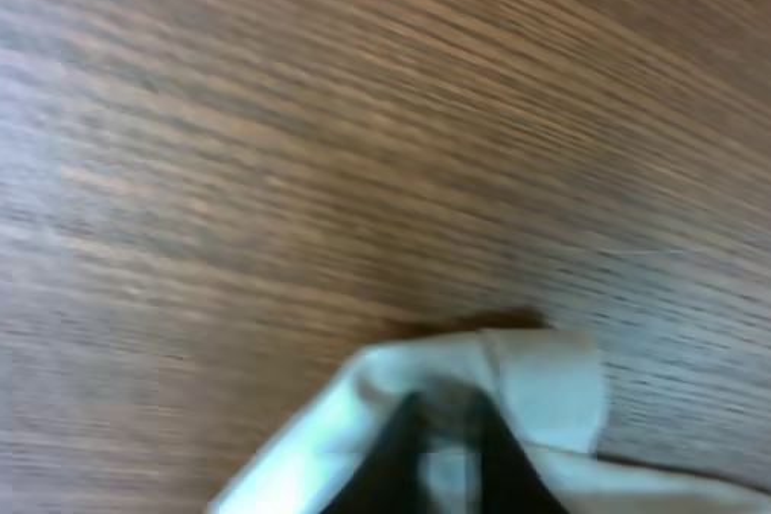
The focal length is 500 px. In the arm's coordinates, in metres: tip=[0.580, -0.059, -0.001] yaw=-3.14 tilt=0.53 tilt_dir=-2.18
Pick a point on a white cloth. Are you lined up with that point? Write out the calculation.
White cloth: at (537, 368)
Where the gripper would land: (438, 404)
Offset right in the picture ≈ 0.022 m
Offset up in the picture ≈ 0.006 m
Picture right, in the arm's axes = (cos(yaw), sin(yaw)) = (cos(-3.14), sin(-3.14)) = (-1.000, -0.002)
Picture up, in the arm's axes = (-sin(yaw), cos(yaw)) = (0.002, -1.000)
Move = offset right × picture right + offset up × picture up = 0.022 × (-1.000, -0.002) + 0.006 × (0.002, -1.000) = (-0.022, -0.006) m
Target = tip + move = (0.580, -0.059) + (-0.022, -0.006) = (0.558, -0.065) m
Distance to move = √((-0.022)² + (-0.006)²) = 0.023 m
Lined up (within 0.02 m)? 0.023 ≥ 0.02, so no
